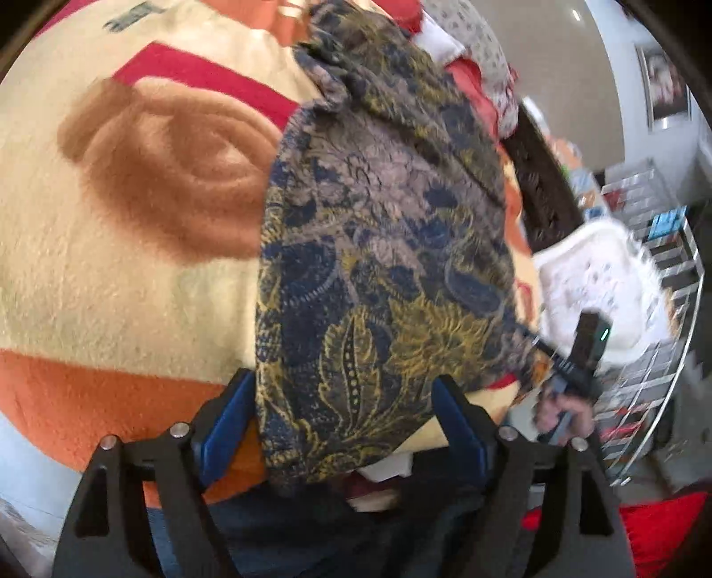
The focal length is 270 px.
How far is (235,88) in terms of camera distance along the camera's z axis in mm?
121

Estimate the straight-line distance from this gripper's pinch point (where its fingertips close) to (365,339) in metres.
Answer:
0.02

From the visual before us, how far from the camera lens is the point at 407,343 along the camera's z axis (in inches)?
6.36

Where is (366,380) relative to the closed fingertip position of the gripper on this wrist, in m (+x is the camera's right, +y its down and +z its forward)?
(0.012, 0.005, 0.006)

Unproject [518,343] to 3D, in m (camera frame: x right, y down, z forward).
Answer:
(0.184, 0.043, 0.244)

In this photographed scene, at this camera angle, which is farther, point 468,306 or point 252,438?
point 468,306

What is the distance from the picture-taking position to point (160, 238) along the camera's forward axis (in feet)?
0.28

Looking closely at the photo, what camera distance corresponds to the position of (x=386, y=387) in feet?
0.47

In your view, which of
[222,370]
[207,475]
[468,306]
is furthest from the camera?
[468,306]

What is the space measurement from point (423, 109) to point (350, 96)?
0.17 m

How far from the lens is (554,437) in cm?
28.4

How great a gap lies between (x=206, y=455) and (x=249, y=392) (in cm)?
3.5

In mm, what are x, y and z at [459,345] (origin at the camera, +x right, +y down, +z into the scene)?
(85, 32, 188)

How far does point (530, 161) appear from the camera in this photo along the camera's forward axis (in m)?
1.05

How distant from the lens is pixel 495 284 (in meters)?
0.26

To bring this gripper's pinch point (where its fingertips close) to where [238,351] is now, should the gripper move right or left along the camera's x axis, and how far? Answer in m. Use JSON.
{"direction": "left", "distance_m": 0.043}

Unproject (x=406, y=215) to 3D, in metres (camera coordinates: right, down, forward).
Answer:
(0.047, -0.068, 0.199)

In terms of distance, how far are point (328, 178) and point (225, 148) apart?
2.67 inches

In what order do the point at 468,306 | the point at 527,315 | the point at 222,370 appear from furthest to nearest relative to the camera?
the point at 527,315 > the point at 468,306 > the point at 222,370

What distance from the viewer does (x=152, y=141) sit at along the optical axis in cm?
8.3

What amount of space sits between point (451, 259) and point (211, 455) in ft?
0.73

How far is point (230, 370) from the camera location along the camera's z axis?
0.10 meters

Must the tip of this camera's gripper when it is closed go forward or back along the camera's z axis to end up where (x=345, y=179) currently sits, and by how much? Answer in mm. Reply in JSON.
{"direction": "forward", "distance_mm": 38}

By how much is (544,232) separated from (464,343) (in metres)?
1.24

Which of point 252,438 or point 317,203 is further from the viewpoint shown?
point 317,203

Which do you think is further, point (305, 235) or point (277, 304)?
point (305, 235)

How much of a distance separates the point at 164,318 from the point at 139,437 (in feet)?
0.15
